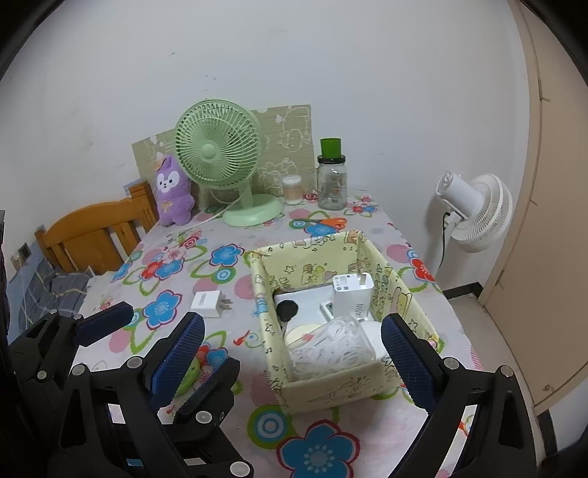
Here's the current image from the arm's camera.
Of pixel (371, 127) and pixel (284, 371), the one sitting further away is pixel (371, 127).
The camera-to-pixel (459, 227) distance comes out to 23.6 inches.
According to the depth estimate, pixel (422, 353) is 2.8 inches from the camera.
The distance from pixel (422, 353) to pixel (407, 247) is 16.0 inches.
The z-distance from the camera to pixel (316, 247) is 12.2 inches.
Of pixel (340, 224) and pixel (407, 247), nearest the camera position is pixel (407, 247).
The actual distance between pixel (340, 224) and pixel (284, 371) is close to 16.0 inches.
